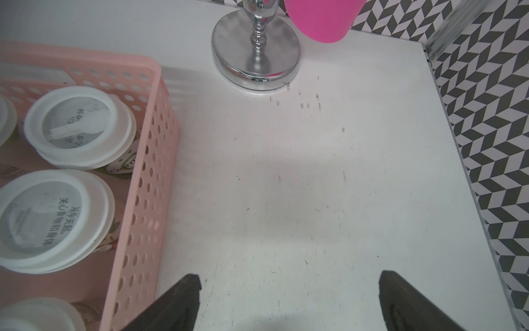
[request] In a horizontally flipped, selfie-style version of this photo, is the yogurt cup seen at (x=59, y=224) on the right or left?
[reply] right
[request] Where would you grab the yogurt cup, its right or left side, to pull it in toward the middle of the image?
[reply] right
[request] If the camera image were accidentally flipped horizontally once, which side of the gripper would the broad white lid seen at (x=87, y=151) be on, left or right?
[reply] right
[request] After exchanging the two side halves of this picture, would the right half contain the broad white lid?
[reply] yes
